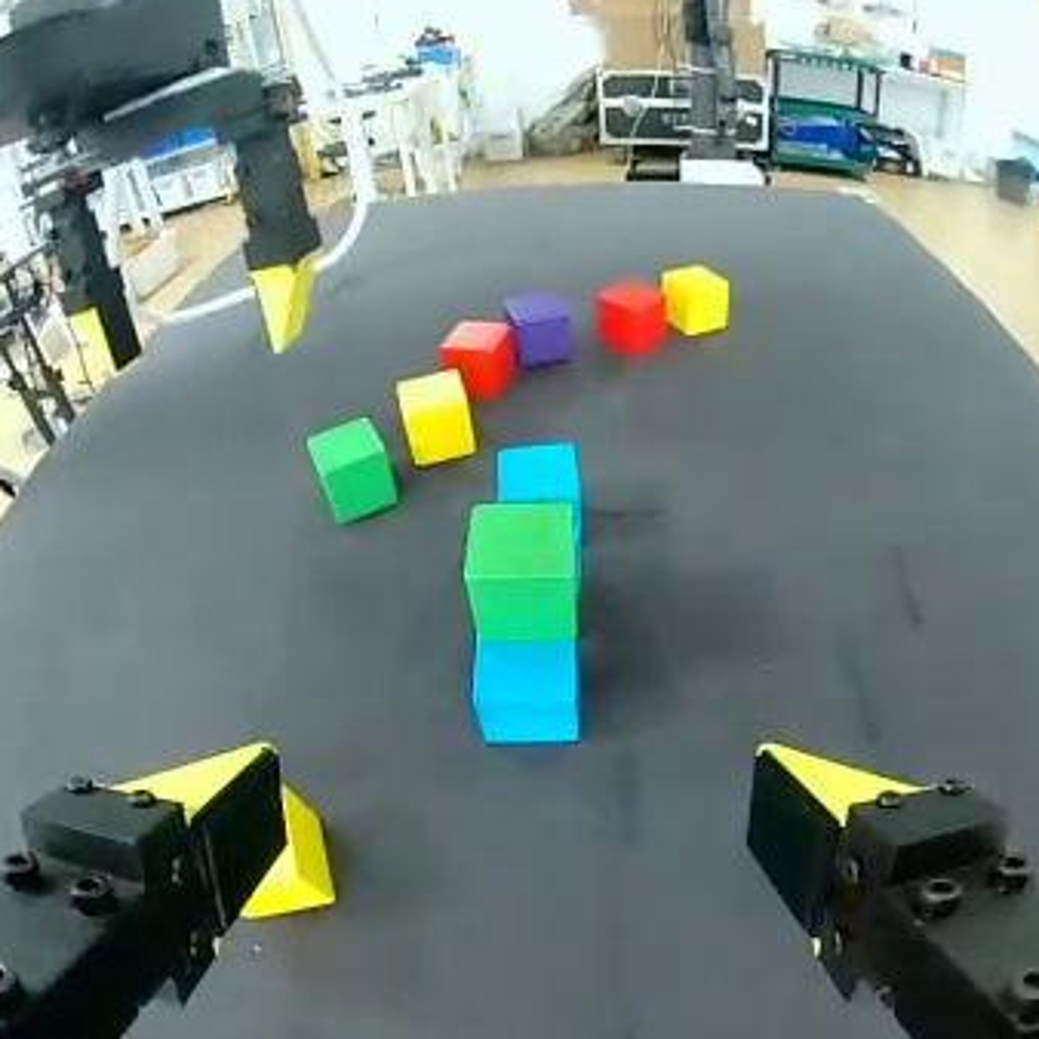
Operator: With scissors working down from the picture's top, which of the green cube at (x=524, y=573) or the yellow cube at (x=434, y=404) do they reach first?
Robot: the yellow cube
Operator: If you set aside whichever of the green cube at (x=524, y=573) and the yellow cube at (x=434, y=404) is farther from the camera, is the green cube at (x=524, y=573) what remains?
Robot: yes
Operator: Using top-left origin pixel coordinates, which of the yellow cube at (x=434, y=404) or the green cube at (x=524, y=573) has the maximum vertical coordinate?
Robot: the green cube
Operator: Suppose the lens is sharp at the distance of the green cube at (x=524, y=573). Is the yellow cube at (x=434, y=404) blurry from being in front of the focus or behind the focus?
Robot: behind the focus
